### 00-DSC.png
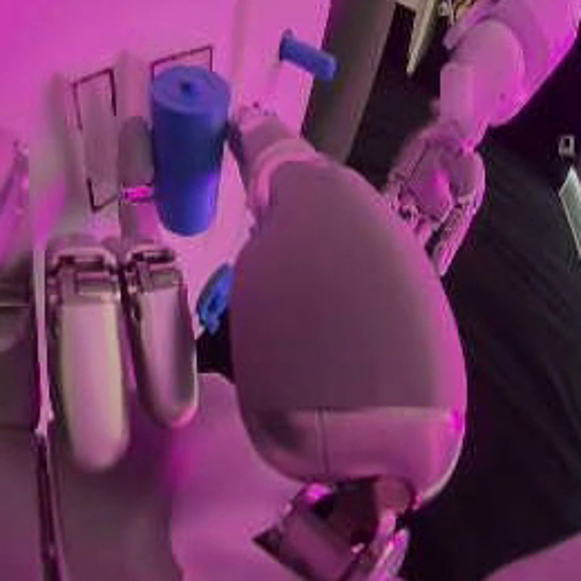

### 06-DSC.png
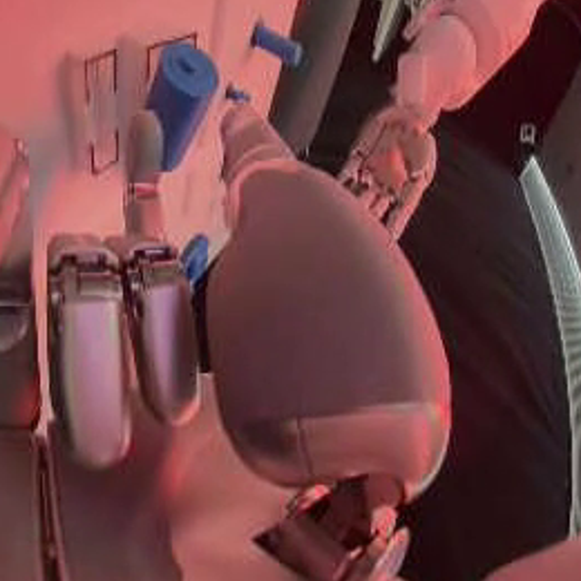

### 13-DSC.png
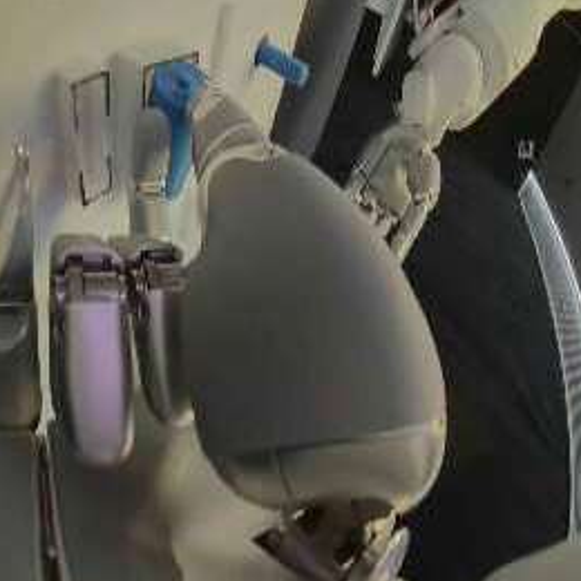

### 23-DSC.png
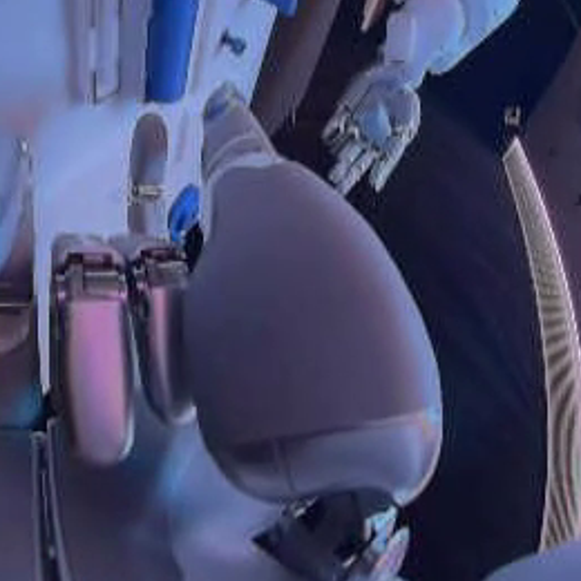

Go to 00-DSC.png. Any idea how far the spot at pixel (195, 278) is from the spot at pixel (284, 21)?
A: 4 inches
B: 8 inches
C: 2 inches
B: 8 inches
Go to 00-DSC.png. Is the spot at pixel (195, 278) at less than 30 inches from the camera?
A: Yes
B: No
A: Yes
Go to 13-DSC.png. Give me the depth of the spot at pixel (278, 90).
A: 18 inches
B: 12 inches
B: 12 inches
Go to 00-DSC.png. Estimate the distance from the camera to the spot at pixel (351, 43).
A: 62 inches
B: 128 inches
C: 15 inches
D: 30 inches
C: 15 inches
